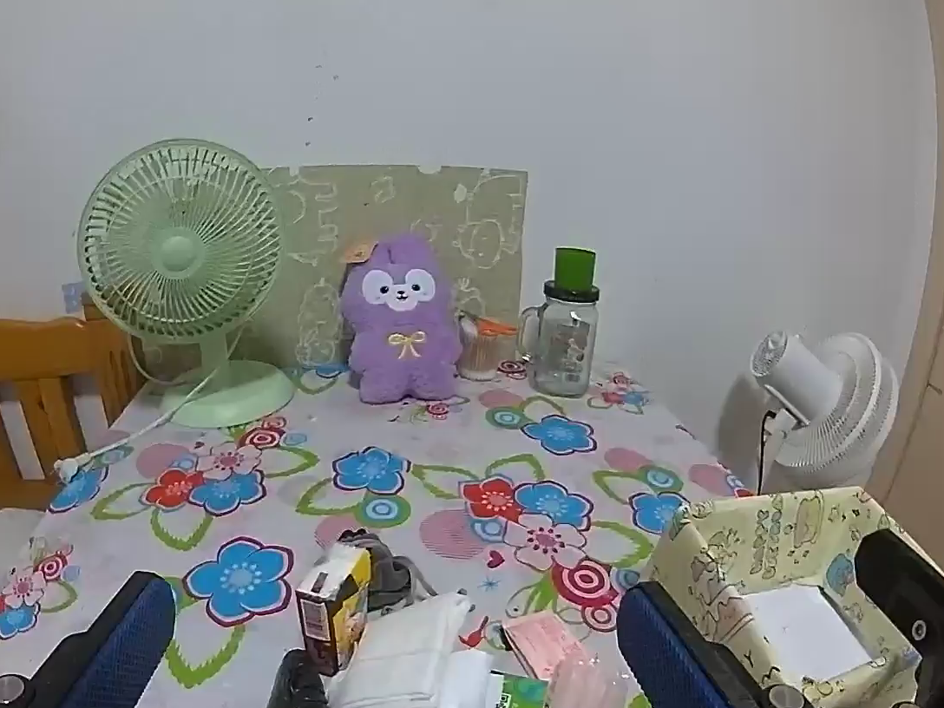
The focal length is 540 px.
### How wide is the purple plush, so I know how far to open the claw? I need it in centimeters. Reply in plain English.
I'd say 12.8 cm.

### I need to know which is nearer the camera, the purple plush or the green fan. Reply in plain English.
the green fan

